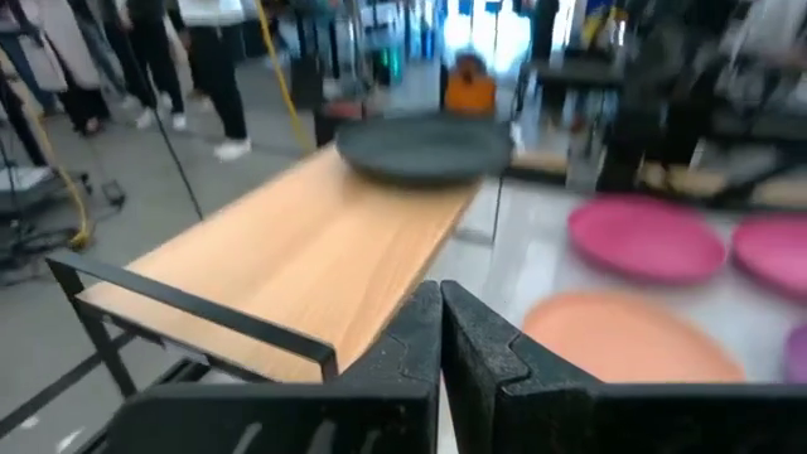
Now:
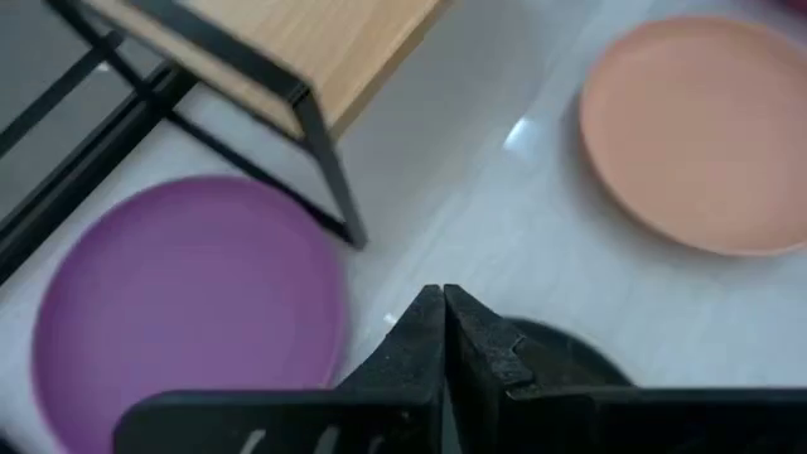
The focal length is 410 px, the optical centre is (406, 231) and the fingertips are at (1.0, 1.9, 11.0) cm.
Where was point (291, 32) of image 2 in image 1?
[309, 316]
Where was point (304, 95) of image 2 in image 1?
[330, 356]
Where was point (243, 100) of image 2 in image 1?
[269, 374]
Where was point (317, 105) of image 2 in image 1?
[339, 358]
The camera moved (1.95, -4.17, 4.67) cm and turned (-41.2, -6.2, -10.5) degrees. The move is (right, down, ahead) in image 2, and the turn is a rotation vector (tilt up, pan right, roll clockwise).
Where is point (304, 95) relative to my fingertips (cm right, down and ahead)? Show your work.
Same point in image 1: (330, 356)
Lens distortion: small
Corrected for the turn = (330, 356) rotated by (41.2, 6.2, 10.5) degrees = (380, 35)
Parallax in x = 380 - 304 = 76 px
Pixels from centre = 380 - 406 = -26 px
Depth = (focal length * move right - pixels from centre * move ahead) / parallax = (410 * 1.95 - (-26) * 4.67) / 76 = (799.5 - (-121.42)) / 76 = 920.92 / 76 = 12.1 cm
Right of the camera = (x - centre x) * depth / focal length = (304 - 406) * 12.1 / 410 = -3.0 cm
Down from the camera = (y - centre y) * depth / focal length = (95 - 231) * 12.1 / 410 = -4.0 cm
From the fingertips = (right, down, depth) - fingertips = (-3.0, -4.0, 12.1) - (1.0, 1.9, 11.0) = (-4.0, -5.9, 1.1) cm
Between the fingers? no
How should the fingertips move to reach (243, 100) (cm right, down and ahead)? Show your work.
Same point in image 1: (269, 374)
Lens distortion: small
Corrected for the turn = (269, 374) rotated by (41.2, 6.2, 10.5) degrees = (319, 43)
Parallax in x = 319 - 243 = 76 px
Pixels from centre = 319 - 406 = -87 px
Depth = (focal length * move right - pixels from centre * move ahead) / parallax = (410 * 1.95 - (-87) * 4.67) / 76 = (799.5 - (-406.29)) / 76 = 1205.79 / 76 = 15.9 cm
Right of the camera = (x - centre x) * depth / focal length = (243 - 406) * 15.9 / 410 = -6.3 cm
Down from the camera = (y - centre y) * depth / focal length = (100 - 231) * 15.9 / 410 = -5.1 cm
From the fingertips = (right, down, depth) - fingertips = (-6.3, -5.1, 15.9) - (1.0, 1.9, 11.0) = (-7.3, -7.0, 4.9) cm
Between the fingers? no
